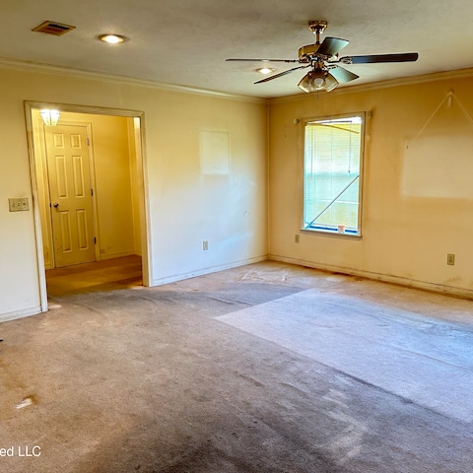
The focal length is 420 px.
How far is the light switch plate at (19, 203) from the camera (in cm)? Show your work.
Endpoints: (8, 204), (29, 204)
Actual size: about 19.5 cm
Size in pixels = 29 - 8 = 21 px
Depth = focal length * actual size / size in pixels = 420 * 19.5 / 21 = 390.0 cm
